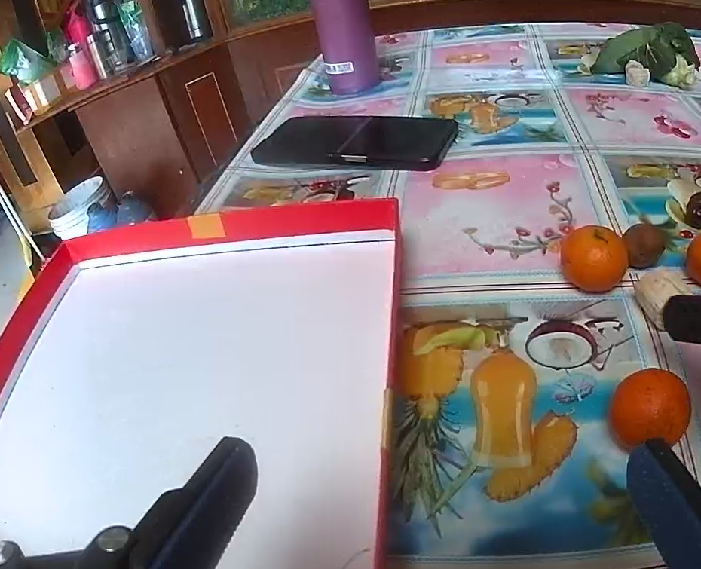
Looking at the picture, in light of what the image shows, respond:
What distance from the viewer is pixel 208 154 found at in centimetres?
151.1

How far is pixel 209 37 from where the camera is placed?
1357mm

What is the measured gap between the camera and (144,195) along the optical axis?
5.298 feet

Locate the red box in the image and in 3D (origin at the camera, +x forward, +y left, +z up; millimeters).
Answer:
[175, 362], at (235, 95, -40)

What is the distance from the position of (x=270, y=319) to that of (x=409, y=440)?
10.1 cm

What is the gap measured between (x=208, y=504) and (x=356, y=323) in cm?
15.1

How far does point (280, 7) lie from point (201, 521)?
1504 mm

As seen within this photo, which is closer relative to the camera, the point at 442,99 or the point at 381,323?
the point at 381,323

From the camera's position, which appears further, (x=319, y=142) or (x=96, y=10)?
(x=96, y=10)

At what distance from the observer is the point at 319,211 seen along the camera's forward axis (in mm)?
269

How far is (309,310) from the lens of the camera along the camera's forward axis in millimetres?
244

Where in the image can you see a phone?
[356,142]

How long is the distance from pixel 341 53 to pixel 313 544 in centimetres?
47.7

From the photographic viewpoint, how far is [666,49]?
1.211ft

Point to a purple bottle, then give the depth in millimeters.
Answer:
(338, 1), 435 millimeters

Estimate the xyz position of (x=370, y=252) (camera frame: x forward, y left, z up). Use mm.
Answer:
(270, -11, 19)

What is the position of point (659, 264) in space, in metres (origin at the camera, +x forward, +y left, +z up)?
(0.217, -0.170, 0.013)

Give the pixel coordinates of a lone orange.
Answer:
[650, 407]

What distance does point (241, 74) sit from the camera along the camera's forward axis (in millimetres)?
1390

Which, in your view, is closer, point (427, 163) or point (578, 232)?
point (578, 232)

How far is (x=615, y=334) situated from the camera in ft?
0.63

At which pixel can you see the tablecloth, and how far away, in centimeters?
(508, 211), 27.9 centimeters
